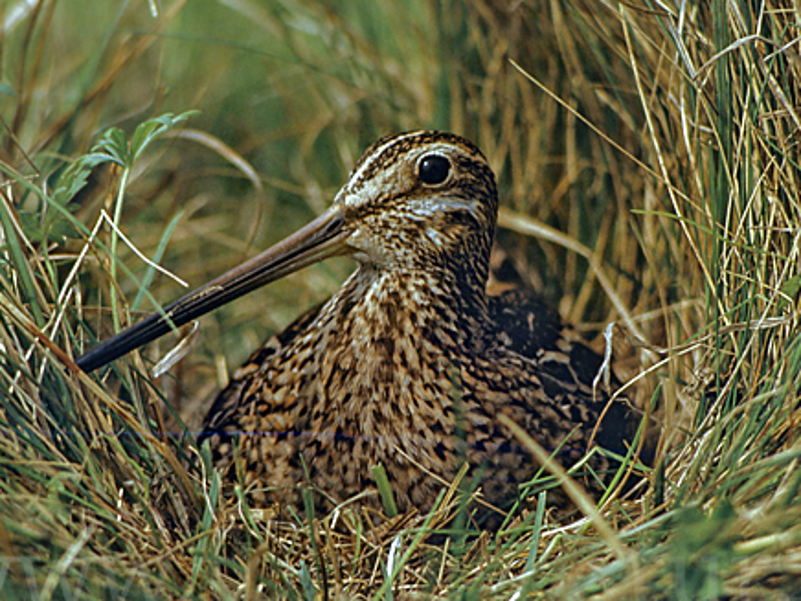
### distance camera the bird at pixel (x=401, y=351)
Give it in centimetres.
34.2 centimetres

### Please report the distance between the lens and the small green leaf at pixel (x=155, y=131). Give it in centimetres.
31.2 centimetres

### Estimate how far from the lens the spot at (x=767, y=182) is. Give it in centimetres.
31.6 centimetres

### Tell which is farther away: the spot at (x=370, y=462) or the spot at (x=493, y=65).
the spot at (x=493, y=65)

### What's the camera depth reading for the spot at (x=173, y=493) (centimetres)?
30.7 centimetres

